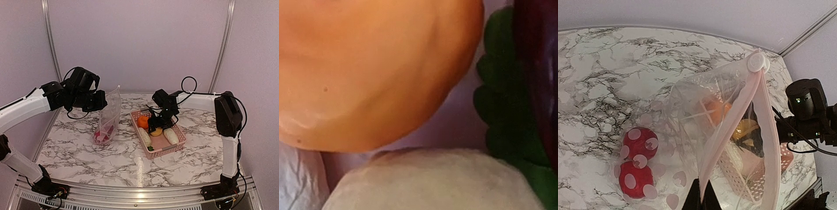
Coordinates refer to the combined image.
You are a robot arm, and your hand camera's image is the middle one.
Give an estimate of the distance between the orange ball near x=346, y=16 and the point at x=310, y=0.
approx. 1.1 centimetres
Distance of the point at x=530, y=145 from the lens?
approx. 10.5 centimetres
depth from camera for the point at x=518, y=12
approx. 6.8 centimetres
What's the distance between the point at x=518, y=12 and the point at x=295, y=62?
approx. 5.3 centimetres
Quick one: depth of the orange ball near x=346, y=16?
approx. 6.1 centimetres
